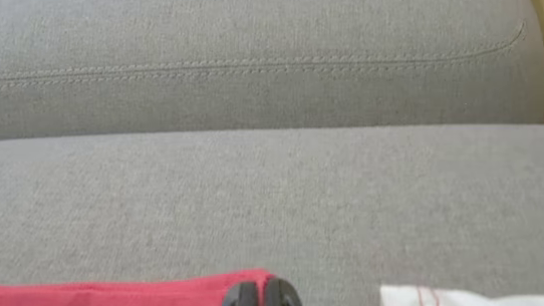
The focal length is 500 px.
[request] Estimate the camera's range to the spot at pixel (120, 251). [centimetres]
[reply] 20.1 centimetres.
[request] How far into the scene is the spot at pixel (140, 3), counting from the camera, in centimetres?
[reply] 42.9 centimetres.
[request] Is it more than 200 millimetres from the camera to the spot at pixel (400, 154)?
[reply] Yes.
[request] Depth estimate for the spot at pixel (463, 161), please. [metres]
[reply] 0.246 metres.
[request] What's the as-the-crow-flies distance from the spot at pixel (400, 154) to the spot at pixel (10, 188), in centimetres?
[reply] 19.7 centimetres.
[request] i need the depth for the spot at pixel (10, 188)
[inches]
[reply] 9.6 inches.
